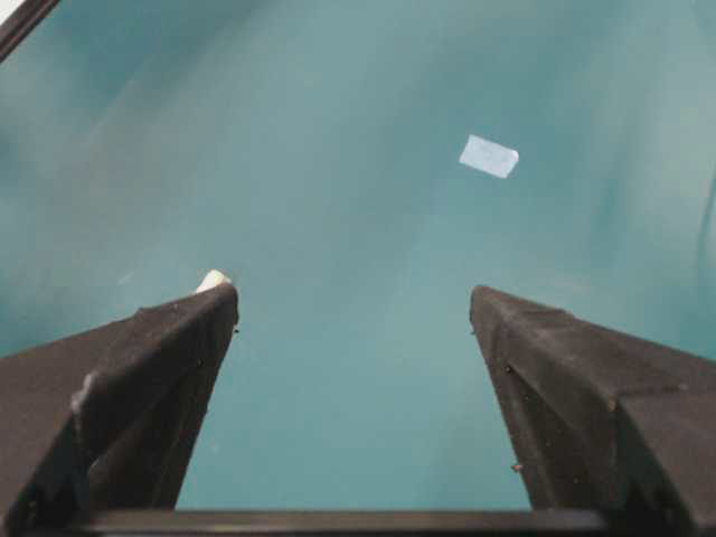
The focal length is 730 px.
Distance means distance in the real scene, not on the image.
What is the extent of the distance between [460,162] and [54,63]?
0.197m

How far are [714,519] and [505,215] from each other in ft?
0.980

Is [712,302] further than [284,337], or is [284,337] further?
[712,302]

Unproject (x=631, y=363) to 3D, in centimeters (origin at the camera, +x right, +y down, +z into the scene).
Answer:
(3.6, 1.1, 9.4)

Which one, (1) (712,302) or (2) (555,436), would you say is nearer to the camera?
(2) (555,436)

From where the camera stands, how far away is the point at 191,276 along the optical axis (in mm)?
310

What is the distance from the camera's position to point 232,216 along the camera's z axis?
0.325 metres

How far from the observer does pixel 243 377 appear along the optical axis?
0.983ft

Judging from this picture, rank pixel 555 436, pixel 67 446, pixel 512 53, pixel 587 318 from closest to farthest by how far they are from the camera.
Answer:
pixel 67 446
pixel 555 436
pixel 587 318
pixel 512 53

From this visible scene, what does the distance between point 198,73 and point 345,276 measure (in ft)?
0.401

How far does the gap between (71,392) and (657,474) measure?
0.210 ft

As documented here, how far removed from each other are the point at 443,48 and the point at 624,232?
0.135 m

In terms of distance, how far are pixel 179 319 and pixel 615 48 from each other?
373 millimetres

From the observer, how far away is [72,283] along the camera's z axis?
0.298 m

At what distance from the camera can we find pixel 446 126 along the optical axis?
1.209ft

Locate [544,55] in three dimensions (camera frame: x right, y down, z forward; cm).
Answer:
(10.5, -12.3, 40.1)

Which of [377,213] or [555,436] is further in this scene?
[377,213]

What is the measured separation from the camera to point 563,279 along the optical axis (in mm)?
349

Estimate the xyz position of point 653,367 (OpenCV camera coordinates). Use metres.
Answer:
(0.038, 0.011, 0.093)

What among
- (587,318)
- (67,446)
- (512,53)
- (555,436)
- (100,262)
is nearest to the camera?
(67,446)

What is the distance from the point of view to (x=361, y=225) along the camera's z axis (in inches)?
13.27

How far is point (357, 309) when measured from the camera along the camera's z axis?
0.321 meters

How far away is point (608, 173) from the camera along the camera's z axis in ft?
1.245
